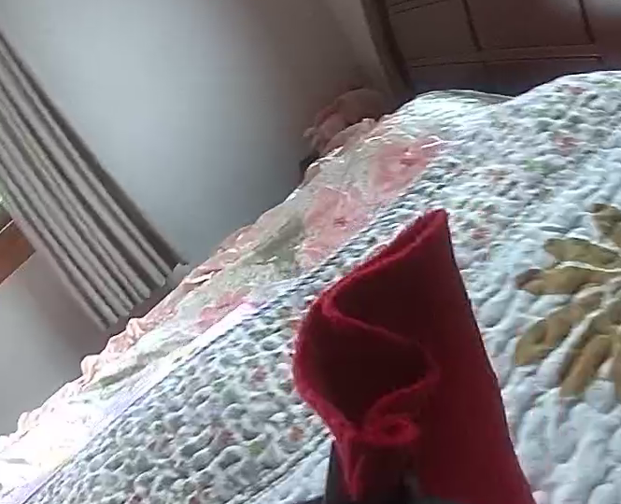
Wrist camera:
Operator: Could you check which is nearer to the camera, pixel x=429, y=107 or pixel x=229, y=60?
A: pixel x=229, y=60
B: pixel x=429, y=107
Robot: B
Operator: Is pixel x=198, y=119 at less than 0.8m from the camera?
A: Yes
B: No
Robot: B
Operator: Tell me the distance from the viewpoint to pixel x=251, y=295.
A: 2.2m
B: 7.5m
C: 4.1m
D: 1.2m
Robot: D
